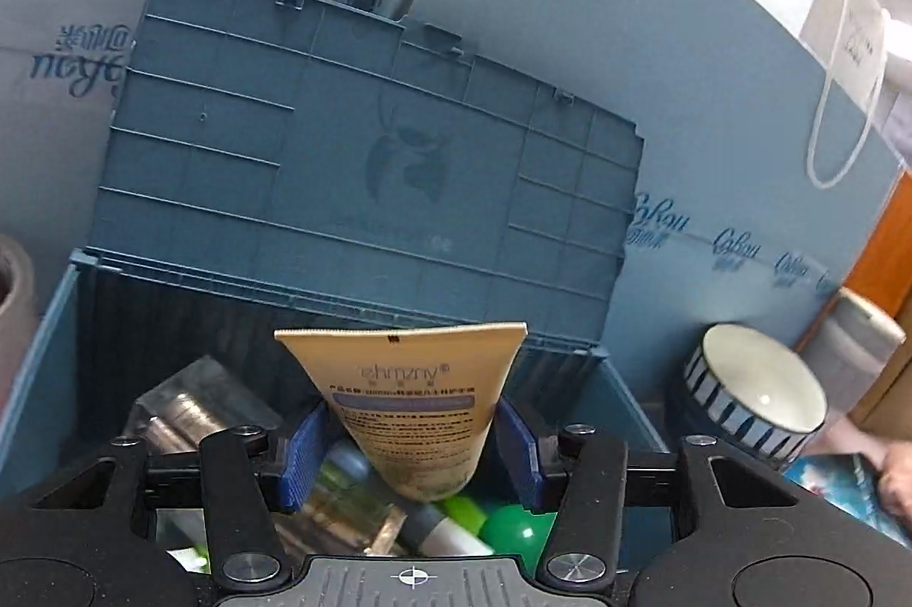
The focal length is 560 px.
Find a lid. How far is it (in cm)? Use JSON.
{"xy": [296, 145], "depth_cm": 17.5}
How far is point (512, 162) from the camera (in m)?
0.203
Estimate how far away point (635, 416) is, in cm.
20.1
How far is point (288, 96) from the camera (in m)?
0.171
